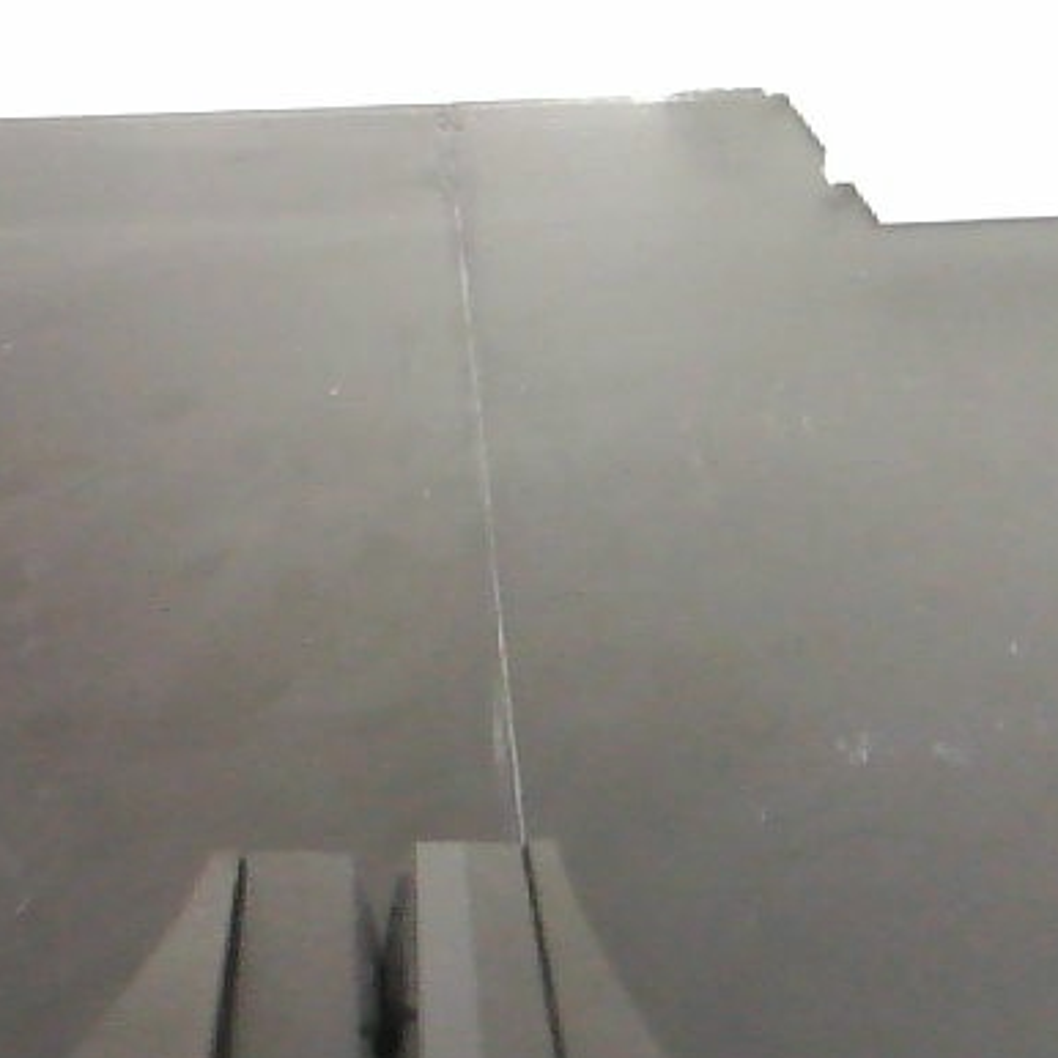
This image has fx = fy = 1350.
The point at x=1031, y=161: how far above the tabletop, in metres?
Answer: It's 0.028 metres up.
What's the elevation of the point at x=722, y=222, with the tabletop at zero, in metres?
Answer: Its height is 0.000 metres.
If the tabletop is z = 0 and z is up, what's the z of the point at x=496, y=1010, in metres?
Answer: It's 0.151 metres up.
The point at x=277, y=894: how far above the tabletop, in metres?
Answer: It's 0.146 metres up.
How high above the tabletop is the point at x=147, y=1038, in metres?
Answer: Its height is 0.154 metres.
